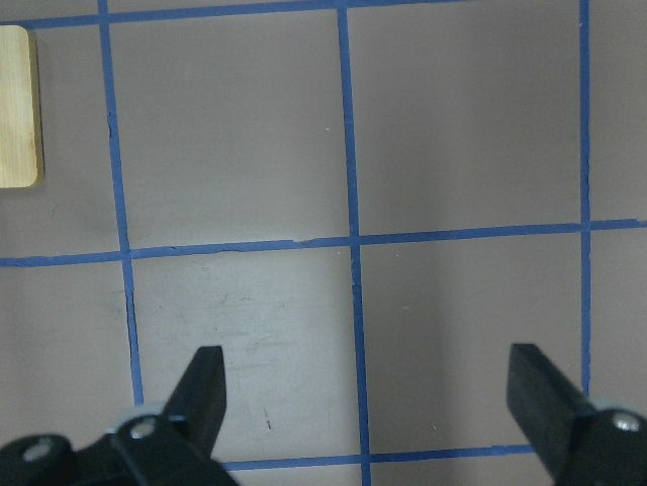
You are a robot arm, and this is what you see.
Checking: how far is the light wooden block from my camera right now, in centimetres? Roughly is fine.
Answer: approximately 48cm
